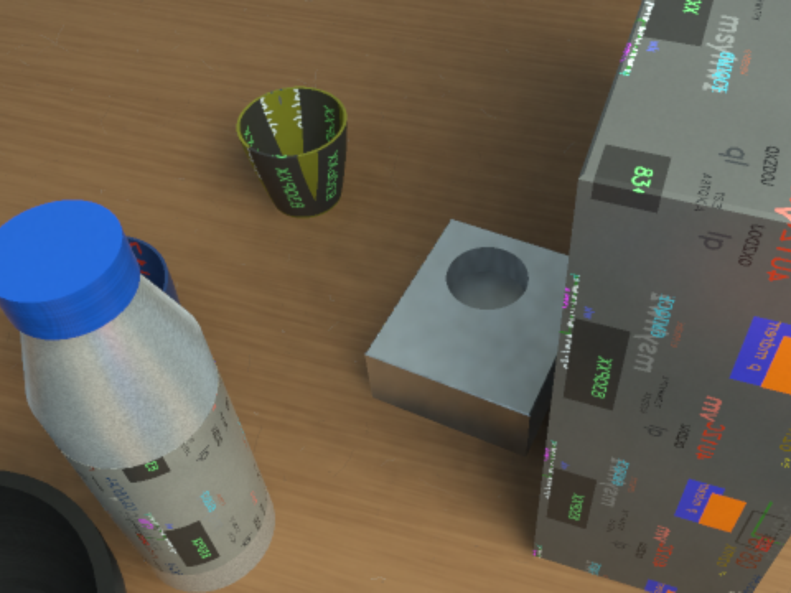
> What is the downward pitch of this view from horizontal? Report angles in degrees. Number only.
51
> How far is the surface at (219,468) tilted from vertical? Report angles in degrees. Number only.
0
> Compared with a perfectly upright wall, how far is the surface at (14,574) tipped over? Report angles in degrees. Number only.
44
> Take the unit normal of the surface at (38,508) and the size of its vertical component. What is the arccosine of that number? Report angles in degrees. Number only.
86
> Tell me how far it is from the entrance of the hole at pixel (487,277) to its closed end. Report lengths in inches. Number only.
0.6
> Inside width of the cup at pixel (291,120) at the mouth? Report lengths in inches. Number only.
1.7
